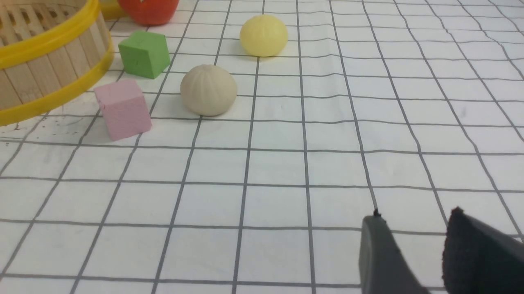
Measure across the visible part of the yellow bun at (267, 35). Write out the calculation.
Real size ≈ 5.4 cm
Endpoints: (240, 35), (287, 35)
Size in the image = 287 − 240 = 47 px
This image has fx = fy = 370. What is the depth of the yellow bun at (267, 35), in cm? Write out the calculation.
Distance from the camera = focal length × real size / size in the image = 370 × 5.4 / 47 = 42.5 cm
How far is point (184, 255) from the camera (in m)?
0.24
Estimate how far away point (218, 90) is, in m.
0.33
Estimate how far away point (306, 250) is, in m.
0.25
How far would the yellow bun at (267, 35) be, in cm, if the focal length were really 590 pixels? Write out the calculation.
Distance from the camera = focal length × real size / size in the image = 590 × 5.4 / 47 = 67.8 cm
